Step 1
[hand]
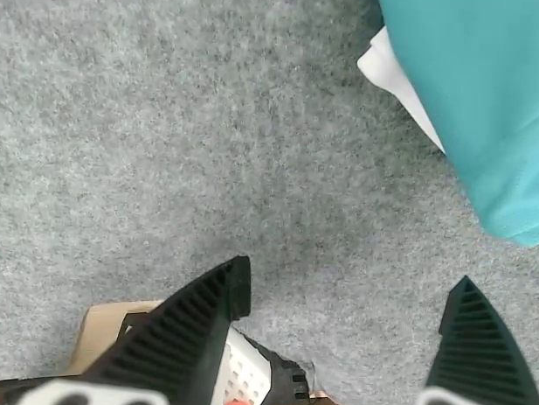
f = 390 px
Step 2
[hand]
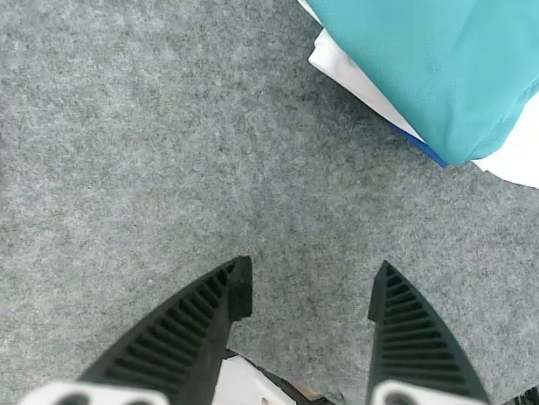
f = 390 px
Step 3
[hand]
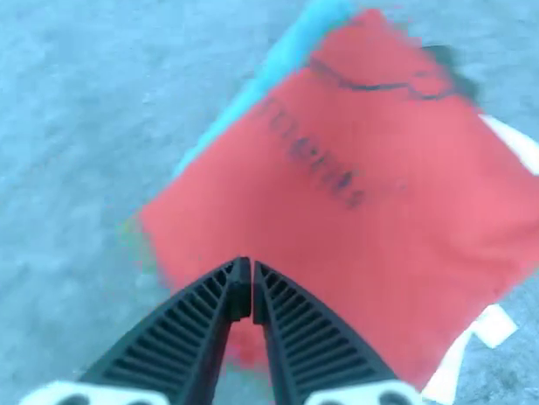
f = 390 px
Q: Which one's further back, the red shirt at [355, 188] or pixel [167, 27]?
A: Pixel [167, 27] lies farther out.
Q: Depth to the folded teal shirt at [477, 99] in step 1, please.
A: Depth: 5.2 inches.
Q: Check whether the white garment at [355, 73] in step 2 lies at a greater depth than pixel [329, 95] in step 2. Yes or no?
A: no
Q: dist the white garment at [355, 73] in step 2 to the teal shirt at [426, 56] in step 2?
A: Close to 1.3 inches.
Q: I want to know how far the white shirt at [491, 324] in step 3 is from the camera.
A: Depth: 10.0 inches.
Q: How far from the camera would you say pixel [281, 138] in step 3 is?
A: Approximately 9.0 inches.
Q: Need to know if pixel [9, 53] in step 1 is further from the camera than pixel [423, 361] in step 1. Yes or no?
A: no
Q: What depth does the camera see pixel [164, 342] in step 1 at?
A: It's 3.5 inches away.
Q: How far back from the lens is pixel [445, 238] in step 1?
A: Close to 8.7 inches.
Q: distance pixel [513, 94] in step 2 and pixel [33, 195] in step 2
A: Close to 9.7 inches.
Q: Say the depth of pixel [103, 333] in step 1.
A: I'd estimate 10.3 inches.
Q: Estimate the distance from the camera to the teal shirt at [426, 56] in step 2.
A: 6.7 inches from the camera.
